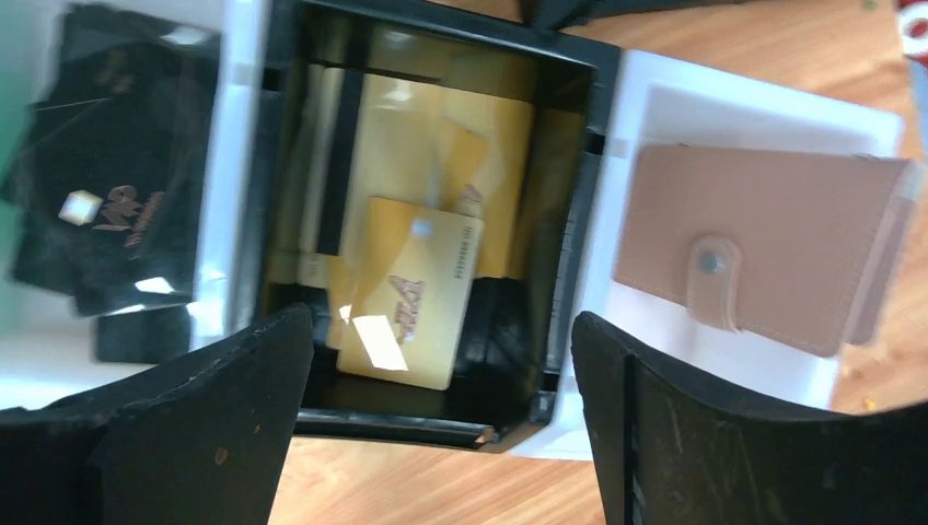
Question: Pushing the card holder near x=765, y=232 from its right side in the image, would it travel toward the edge or the middle of the photo?
[1] the edge
[2] the middle
Answer: 2

Question: Which way should the gripper drift, right or left, to steer clear of the card holder near x=765, y=232?
[1] right
[2] left
Answer: 2

